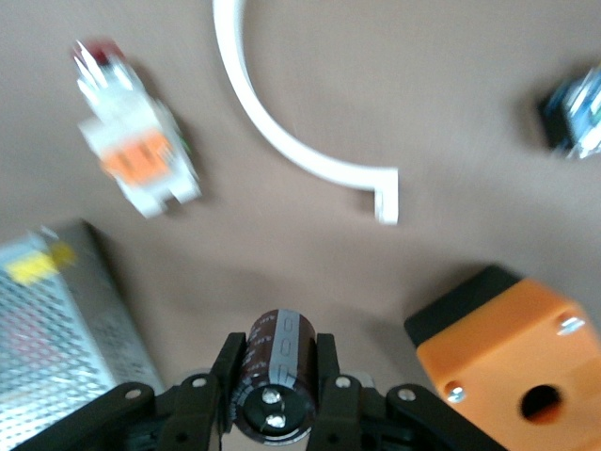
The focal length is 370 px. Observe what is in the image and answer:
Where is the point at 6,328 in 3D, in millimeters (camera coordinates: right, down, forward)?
(-154, 54, 189)

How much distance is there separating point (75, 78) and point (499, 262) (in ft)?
0.869

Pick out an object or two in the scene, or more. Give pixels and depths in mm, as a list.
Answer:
- capacitor (278, 368): 124 mm

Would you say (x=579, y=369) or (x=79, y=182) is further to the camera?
(x=79, y=182)

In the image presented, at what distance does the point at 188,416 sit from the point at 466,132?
193mm

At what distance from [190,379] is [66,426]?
35mm

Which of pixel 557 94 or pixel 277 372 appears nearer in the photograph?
pixel 277 372

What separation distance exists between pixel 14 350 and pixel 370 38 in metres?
0.251

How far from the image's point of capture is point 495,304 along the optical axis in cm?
18.7

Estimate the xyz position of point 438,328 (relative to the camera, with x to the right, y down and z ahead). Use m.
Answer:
(0.076, 0.057, 0.199)

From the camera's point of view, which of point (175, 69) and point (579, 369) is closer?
point (579, 369)

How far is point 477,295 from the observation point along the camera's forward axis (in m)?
0.202

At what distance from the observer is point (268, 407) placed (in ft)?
0.405

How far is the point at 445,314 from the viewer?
0.674 feet

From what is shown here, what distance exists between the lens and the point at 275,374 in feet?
0.399

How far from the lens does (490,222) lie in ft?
0.697

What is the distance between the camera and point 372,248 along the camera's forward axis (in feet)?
0.710

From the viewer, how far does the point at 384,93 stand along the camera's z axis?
19.9 centimetres
